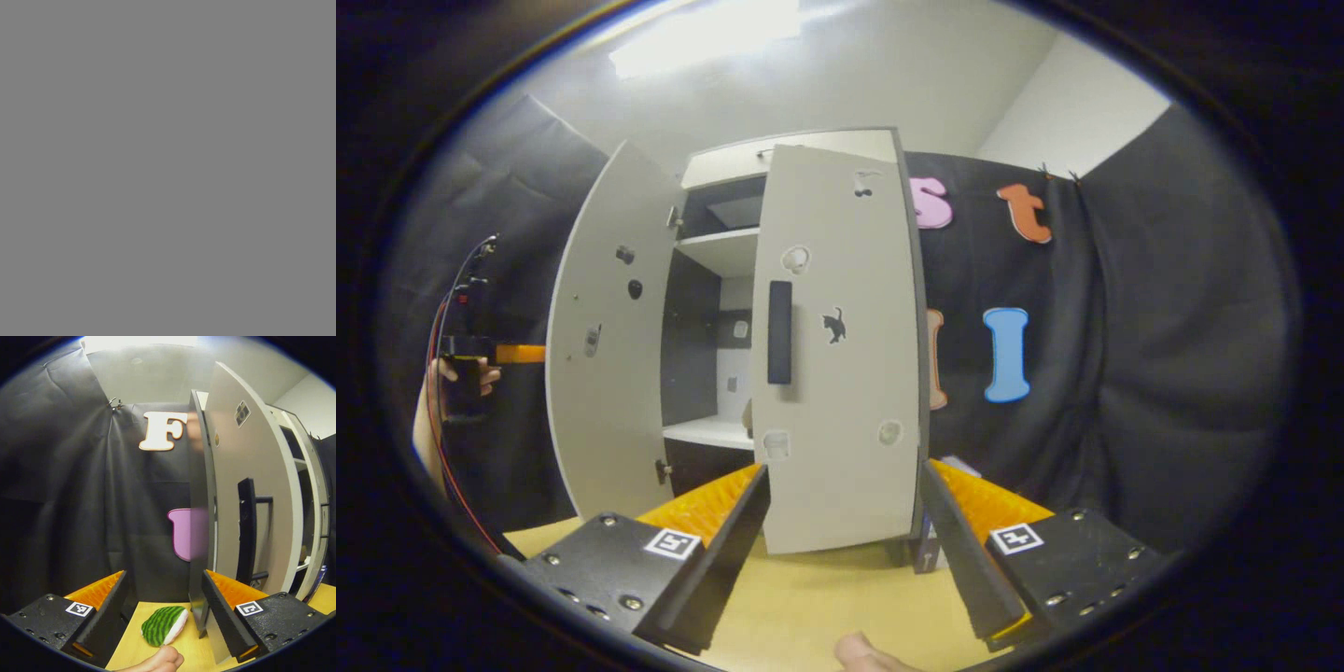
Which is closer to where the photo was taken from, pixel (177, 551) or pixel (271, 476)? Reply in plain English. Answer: Between pixel (177, 551) and pixel (271, 476), the one closer to the camera is pixel (271, 476).
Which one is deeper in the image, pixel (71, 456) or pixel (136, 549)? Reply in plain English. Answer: Between pixel (136, 549) and pixel (71, 456), the more distant from the lens is pixel (136, 549).
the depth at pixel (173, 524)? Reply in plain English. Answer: Measured from the camera, pixel (173, 524) is 66.5 centimetres away.
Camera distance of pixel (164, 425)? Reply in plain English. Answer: Relative to the camera, pixel (164, 425) sits at a depth of 67.7 centimetres.
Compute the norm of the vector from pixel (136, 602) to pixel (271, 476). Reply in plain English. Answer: As the crow flies, pixel (136, 602) to pixel (271, 476) is 83.9 centimetres.
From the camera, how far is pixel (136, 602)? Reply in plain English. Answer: The scene depth at pixel (136, 602) is 61.5 centimetres.
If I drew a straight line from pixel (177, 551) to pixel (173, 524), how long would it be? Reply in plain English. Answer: The 3D distance between pixel (177, 551) and pixel (173, 524) comes to 14.2 centimetres.
